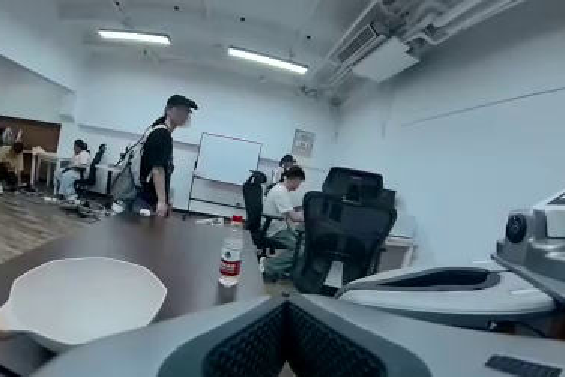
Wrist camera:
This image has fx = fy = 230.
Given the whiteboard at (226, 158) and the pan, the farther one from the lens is the whiteboard.
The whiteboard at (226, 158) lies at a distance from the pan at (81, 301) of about 4.67 meters.
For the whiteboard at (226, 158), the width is 1.34 meters.
